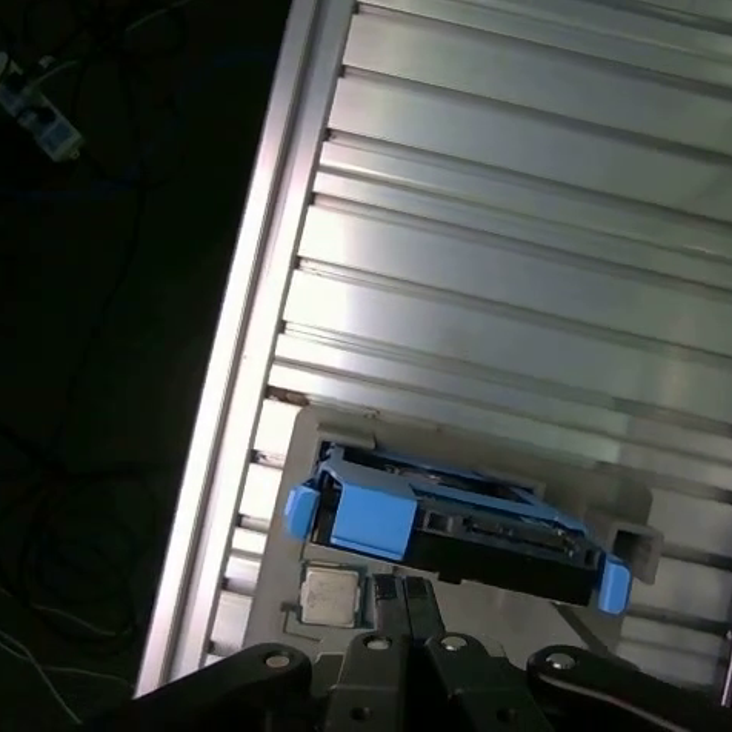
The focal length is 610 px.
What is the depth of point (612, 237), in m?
0.368
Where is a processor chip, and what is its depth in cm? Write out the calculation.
Location: (328, 589)
Endpoints: (300, 593), (359, 599)
Apparent size = √((359 − 300)² + (599 − 593)²) = 59 px
True size ≈ 3.4 cm
Distance from the camera = focal length × true size ÷ apparent size = 610 × 3.4 ÷ 59 = 35.2 cm
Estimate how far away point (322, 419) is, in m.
0.359
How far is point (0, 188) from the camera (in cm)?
117.6
